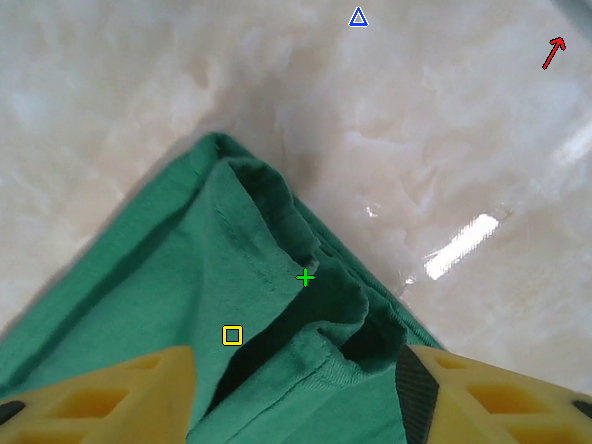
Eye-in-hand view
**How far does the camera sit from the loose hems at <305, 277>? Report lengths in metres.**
0.126 m

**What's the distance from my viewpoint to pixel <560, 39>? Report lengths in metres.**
0.144 m

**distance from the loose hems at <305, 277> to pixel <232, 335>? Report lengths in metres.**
0.040 m

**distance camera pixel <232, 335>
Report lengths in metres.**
0.140 m

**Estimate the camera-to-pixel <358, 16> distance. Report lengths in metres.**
0.150 m

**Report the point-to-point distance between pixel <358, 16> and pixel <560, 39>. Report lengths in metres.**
0.080 m

